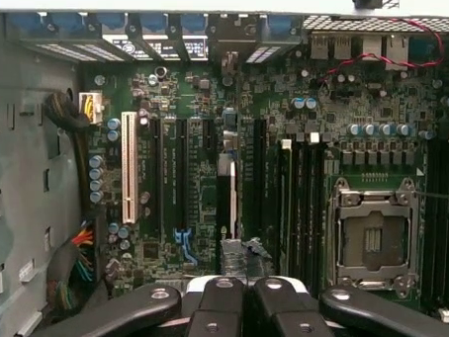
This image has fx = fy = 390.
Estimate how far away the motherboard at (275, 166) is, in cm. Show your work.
Physical span ≈ 27.6 cm
Opposite edges: (89, 159), (430, 173)
Apparent span = √((430 − 89)² + (173 − 159)²) = 341 px
Depth = focal length × physical span ÷ apparent span = 390 × 27.6 ÷ 341 = 31.6 cm
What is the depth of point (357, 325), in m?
0.094
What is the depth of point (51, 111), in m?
0.241
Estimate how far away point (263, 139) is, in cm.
30.6
